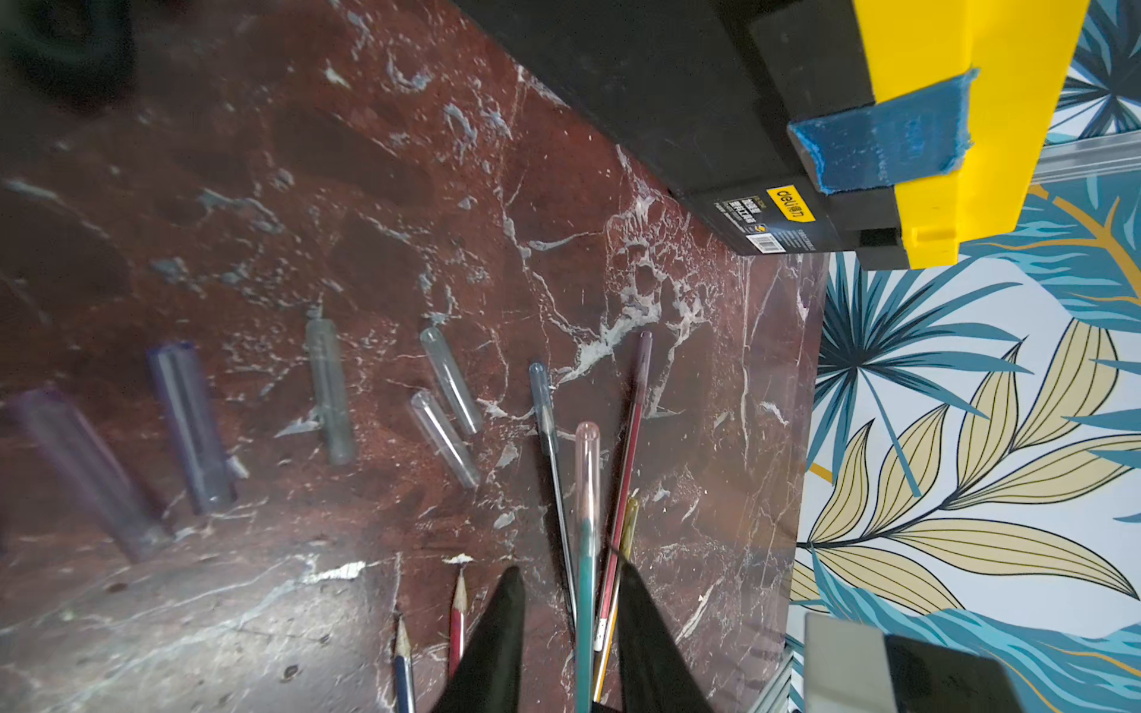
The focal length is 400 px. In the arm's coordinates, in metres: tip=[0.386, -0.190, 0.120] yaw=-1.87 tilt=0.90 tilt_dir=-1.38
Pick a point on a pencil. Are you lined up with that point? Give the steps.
Pencil: pixel (461, 590)
Spot straight below the gripper: (386, 473)
Error right in the picture ≈ 0.030 m
Error up in the picture ≈ -0.061 m
Picture right, in the arm's axes = (cos(yaw), sin(yaw)) = (cos(-1.87), sin(-1.87)) = (-0.295, -0.956)
Picture up, in the arm's axes = (-sin(yaw), cos(yaw)) = (0.956, -0.295)
Move = error right · picture right + error up · picture up = 0.030 · (-0.295, -0.956) + (-0.061) · (0.956, -0.295) = (-0.067, -0.011) m
Goal = tip + move = (0.386, -0.190) + (-0.067, -0.011) = (0.319, -0.201) m
Length of the move = √((-0.067)² + (-0.011)²) = 0.068 m
Lined up (within 0.02 m)? 0.068 ≥ 0.02, so no
